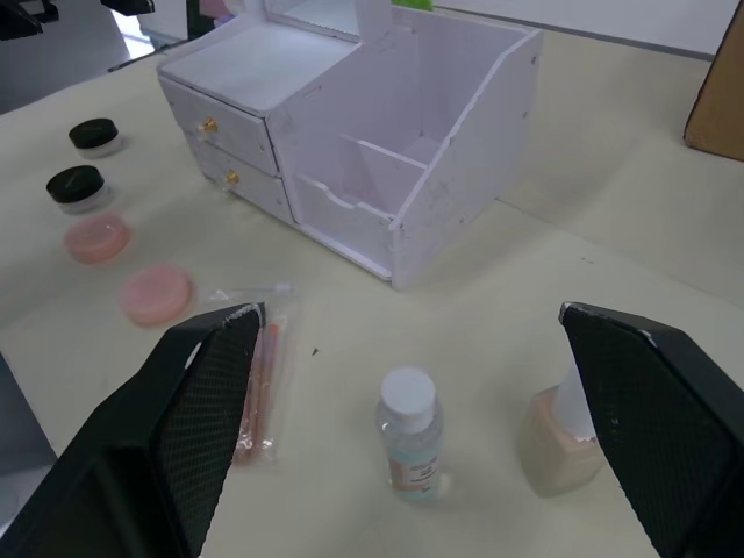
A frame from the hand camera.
[request] Find the true width of the round pink makeup sponge at (156, 295).
[reply] 5.4 centimeters
[request] Verify: width of the white cap at (409, 394) > 1 centimeter?
[reply] yes
[request] Kindly provide the distance between the beige bottle at (562, 456) and the white cap at (409, 394).
[reply] 8.4 centimeters
